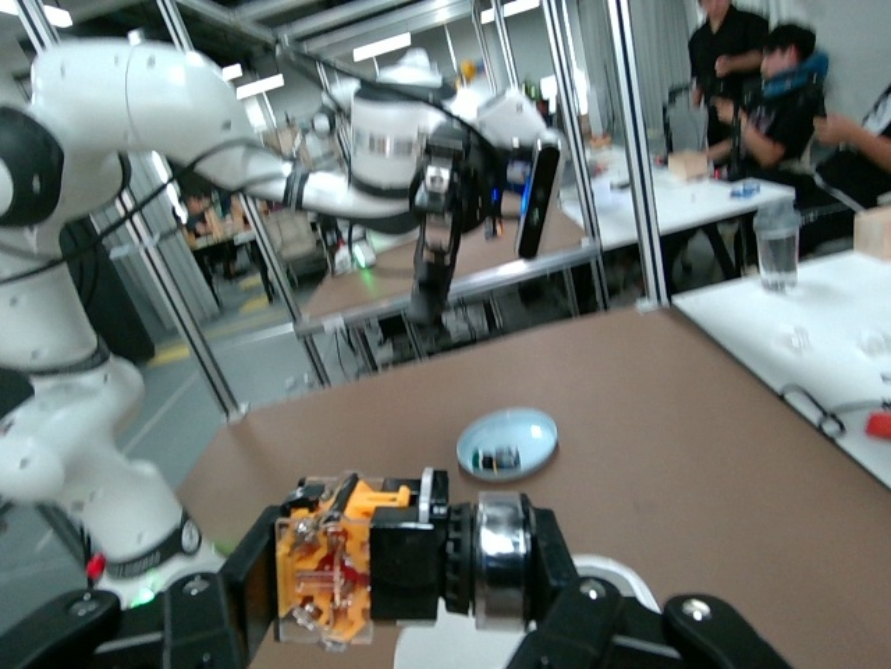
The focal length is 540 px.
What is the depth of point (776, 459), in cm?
78.0
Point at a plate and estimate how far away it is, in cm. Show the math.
Pixel: (508, 445)
Edges: (458, 457), (556, 433)
Size in the image = sqrt((556 - 458)**2 + (457 - 433)**2) = 101 px
Physical size ~ 18.1 cm
Depth = focal length * physical size / size in the image = 540 * 18.1 / 101 = 96.8 cm
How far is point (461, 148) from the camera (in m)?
0.489
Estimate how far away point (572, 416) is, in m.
1.021
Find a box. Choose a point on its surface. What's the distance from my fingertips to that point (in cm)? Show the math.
Where the fingertips would meet: at (413, 533), depth ~ 16.4 cm
Box: at (688, 166), depth ~ 255.0 cm
Ahead = object depth - fingertip depth = 255.0 - 16.4 = 238.6 cm
Right of the fingertips ~ 115.1 cm
Down from the fingertips ~ -87.0 cm
Total distance = sqrt(ahead**2 + right**2 + down**2) = sqrt(238.6**2 + 115.1**2 + (-87.0)**2) = 278.8 cm
